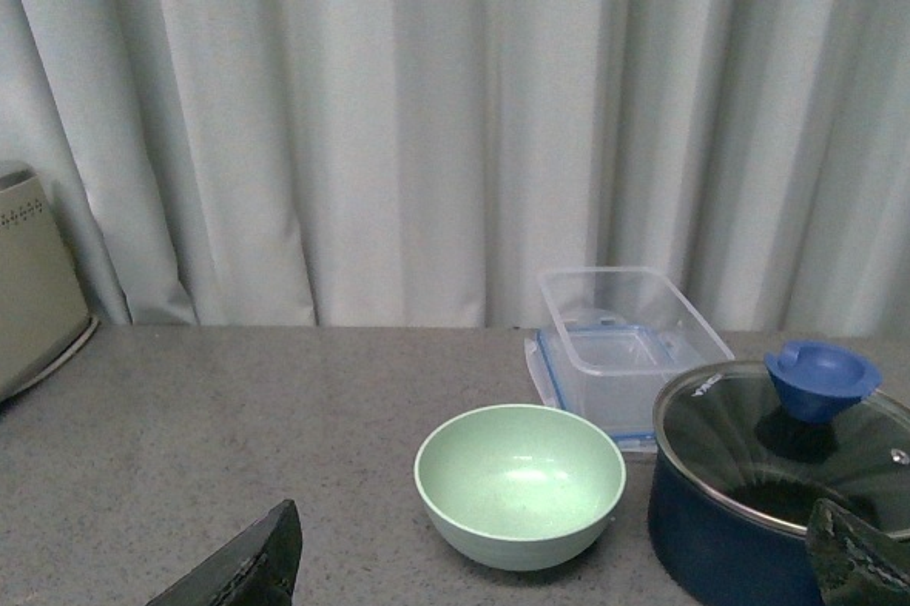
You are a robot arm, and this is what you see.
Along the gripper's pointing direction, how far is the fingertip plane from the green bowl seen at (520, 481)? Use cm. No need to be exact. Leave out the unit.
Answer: 28
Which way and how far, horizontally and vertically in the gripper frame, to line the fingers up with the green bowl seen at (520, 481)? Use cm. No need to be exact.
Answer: right by 1; down by 23
